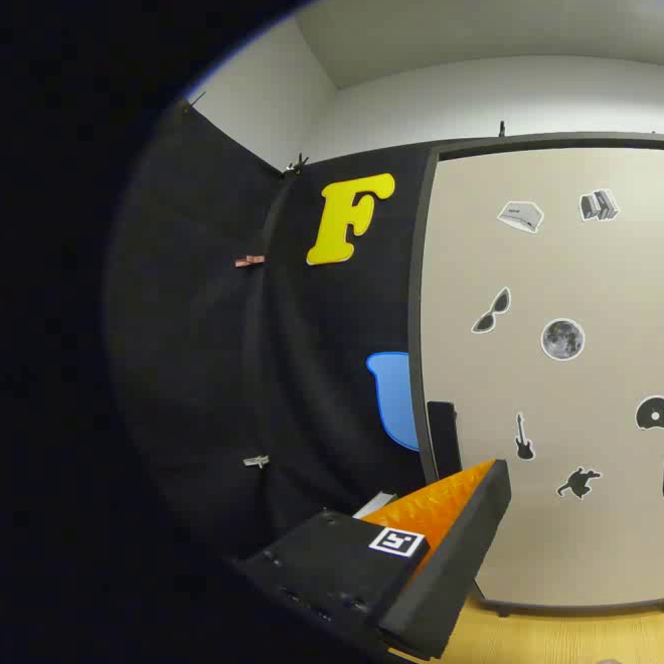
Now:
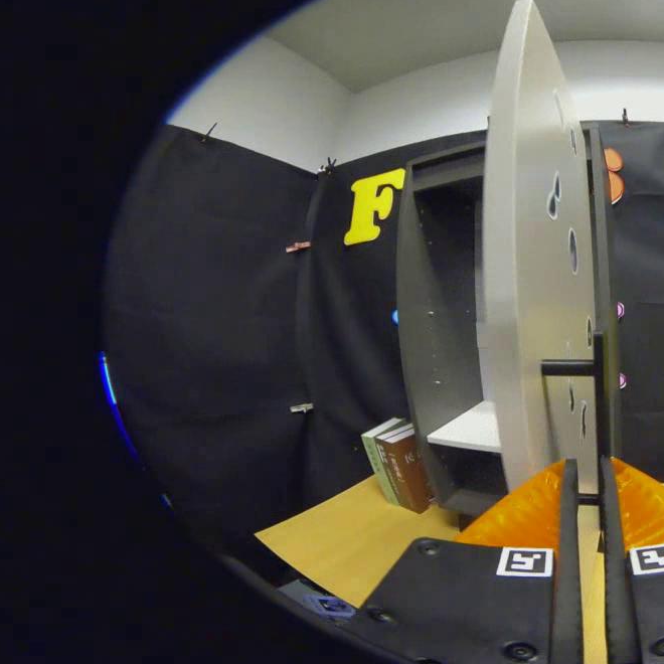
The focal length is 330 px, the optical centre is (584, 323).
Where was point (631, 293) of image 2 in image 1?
hidden
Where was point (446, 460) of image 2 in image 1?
hidden
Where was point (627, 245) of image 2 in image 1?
hidden
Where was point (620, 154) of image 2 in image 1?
hidden
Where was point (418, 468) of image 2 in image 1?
hidden
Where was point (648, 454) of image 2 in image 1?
out of view
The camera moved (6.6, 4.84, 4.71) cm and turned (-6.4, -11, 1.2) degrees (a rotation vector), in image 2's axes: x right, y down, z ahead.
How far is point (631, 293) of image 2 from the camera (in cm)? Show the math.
Same point in image 1: hidden, so can't triangulate
Estimated depth ≈ 41.9 cm
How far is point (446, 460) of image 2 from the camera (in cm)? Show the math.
Same point in image 1: hidden, so can't triangulate
Estimated depth ≈ 26.9 cm
